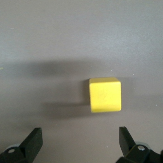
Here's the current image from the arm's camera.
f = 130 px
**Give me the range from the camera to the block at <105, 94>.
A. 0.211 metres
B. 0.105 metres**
A

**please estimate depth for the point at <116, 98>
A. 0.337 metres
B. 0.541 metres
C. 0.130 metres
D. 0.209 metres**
D

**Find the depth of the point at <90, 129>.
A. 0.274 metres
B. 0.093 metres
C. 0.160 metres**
A

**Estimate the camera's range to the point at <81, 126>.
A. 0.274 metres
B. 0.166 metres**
A

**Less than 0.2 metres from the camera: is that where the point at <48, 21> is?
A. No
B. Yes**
A

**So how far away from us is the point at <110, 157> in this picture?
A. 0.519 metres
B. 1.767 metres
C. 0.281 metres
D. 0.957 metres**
C

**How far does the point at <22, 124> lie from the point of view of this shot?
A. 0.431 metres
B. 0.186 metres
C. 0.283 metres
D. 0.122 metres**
C

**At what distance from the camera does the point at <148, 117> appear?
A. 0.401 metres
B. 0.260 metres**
B

